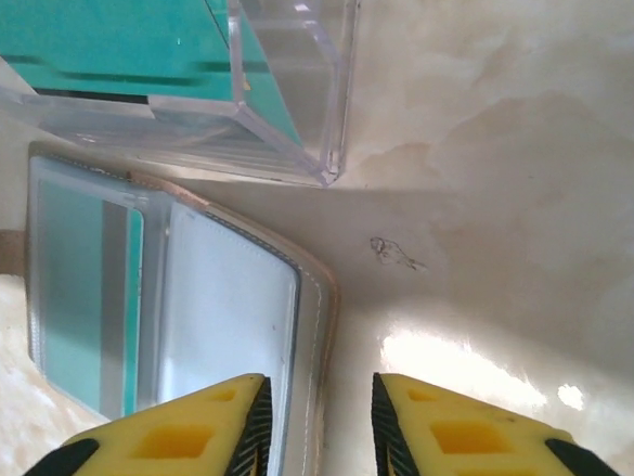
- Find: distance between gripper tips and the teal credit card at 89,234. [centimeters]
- about 11.2 cm
